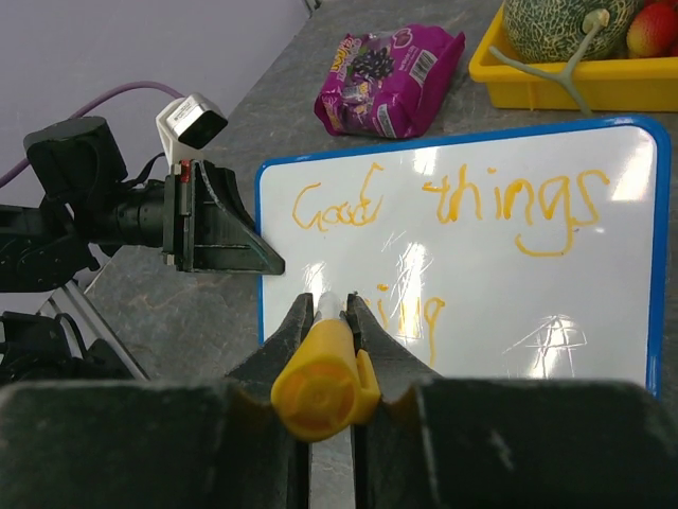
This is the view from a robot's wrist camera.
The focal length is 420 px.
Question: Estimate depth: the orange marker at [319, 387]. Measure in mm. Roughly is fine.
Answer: 68 millimeters.

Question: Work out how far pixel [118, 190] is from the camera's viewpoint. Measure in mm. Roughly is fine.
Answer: 378 millimeters.

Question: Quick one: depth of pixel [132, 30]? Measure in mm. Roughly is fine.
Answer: 657 millimeters.

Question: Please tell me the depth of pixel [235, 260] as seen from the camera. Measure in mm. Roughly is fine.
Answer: 366 millimeters.

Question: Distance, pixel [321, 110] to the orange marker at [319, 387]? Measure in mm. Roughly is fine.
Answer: 507 millimeters.

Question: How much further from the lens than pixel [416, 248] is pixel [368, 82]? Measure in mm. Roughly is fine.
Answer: 207 millimeters.

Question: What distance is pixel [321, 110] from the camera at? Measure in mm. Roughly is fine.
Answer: 530 millimeters.

